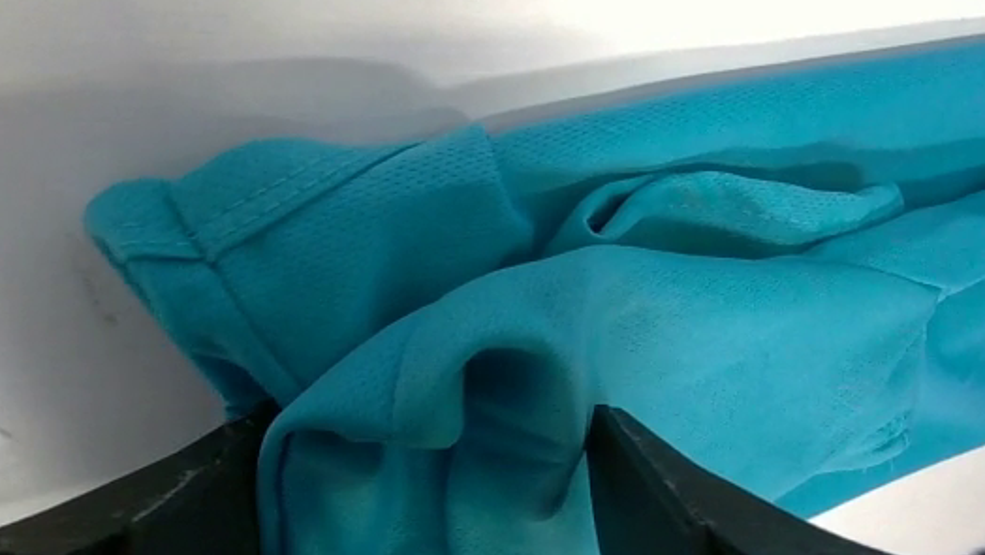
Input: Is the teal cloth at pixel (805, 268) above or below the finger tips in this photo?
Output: Above
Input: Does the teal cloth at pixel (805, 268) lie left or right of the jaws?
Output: Right
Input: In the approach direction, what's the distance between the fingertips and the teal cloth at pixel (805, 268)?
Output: 3.6 cm
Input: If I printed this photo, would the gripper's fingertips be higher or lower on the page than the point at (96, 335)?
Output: Lower
